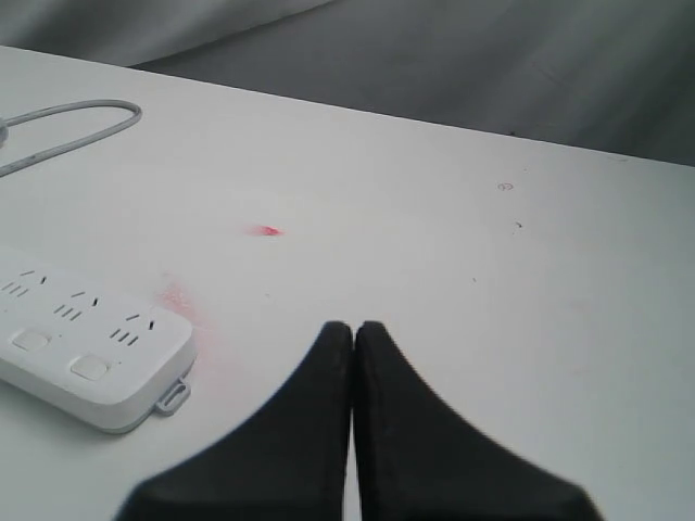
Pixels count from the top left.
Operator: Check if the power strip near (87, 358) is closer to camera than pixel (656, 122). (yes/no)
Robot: yes
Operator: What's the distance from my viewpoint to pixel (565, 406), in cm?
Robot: 32.0 centimetres
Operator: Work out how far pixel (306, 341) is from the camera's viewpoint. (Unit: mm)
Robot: 337 millimetres
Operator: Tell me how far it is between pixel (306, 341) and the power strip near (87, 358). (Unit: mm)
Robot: 124 millimetres
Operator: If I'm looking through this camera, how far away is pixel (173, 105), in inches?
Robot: 25.2 inches
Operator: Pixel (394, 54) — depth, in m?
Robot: 0.921 metres
